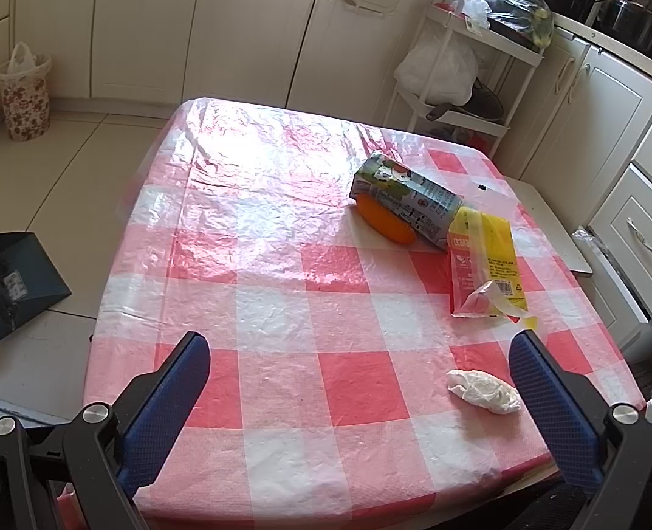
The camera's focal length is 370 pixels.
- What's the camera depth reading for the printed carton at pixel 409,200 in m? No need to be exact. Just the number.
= 0.36
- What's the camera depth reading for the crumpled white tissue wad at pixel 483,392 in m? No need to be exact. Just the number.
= 0.24
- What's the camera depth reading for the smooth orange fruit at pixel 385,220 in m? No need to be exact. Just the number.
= 0.37
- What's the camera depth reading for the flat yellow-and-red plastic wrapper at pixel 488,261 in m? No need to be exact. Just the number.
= 0.34
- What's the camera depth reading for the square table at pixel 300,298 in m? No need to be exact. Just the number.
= 0.29
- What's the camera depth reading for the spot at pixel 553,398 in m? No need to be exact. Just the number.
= 0.08
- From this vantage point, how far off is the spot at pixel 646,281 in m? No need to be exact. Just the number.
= 0.63
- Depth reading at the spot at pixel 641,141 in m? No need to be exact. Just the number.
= 0.63
